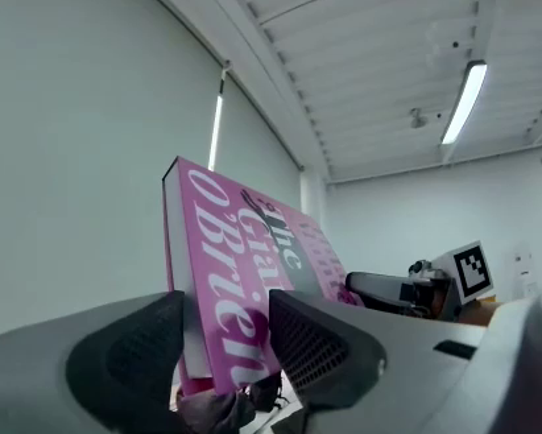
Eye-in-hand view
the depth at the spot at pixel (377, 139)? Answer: Looks like 2.8 m.
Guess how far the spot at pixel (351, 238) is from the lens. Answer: Roughly 3.6 m from the viewpoint.
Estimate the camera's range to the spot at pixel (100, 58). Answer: Estimated at 0.4 m.
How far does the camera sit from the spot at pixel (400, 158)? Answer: 3.3 m.
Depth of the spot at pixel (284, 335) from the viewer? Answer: It's roughly 0.1 m from the lens.
